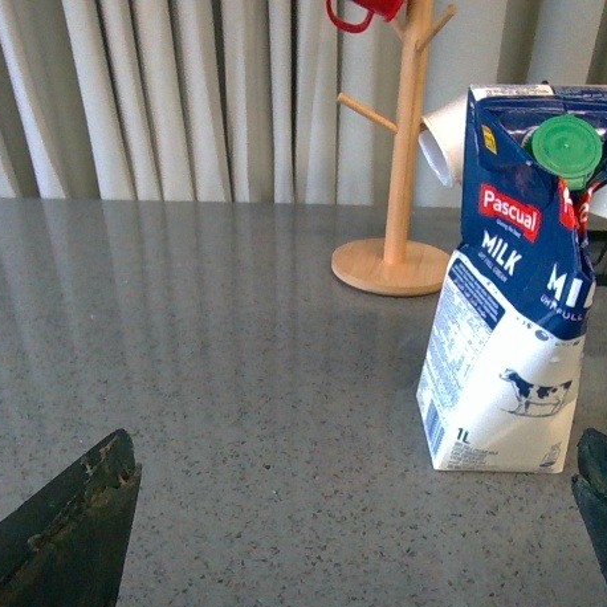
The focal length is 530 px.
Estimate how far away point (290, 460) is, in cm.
30.6
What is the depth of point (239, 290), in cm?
50.5
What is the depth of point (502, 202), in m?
0.249
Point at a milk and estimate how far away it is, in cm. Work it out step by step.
Location: (518, 280)
Opposite edges: (491, 471), (556, 88)
Size in the image = √((556 − 491)² + (471 − 88)²) = 388 px
True size ≈ 19.6 cm
Depth = focal length × true size / size in the image = 530 × 19.6 / 388 = 26.8 cm
